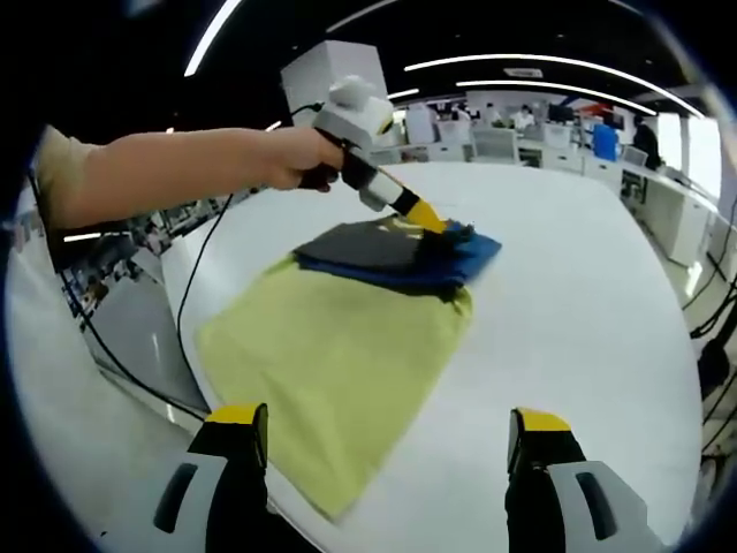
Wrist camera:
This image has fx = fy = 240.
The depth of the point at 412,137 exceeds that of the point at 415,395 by 202.3cm.
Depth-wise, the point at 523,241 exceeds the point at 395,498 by 21.1cm.
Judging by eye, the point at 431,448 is 14.3cm from the camera.
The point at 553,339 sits 18.5cm from the camera.
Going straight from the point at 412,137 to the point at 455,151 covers 51.9cm.
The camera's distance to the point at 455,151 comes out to 200.6cm.
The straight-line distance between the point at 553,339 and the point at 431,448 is 14.8cm.
